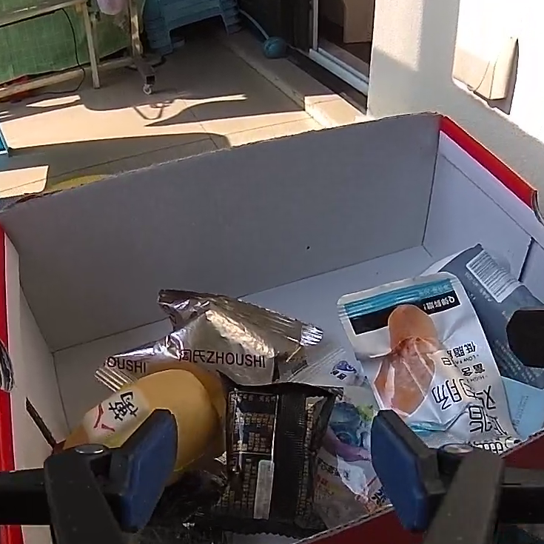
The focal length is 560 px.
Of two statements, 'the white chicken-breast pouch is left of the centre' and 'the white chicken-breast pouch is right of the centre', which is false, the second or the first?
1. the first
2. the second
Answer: 1
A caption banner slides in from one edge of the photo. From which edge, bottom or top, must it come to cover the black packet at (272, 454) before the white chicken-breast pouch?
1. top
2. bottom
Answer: 2
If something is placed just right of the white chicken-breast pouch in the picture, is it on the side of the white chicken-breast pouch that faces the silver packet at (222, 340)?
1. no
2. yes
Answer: 1
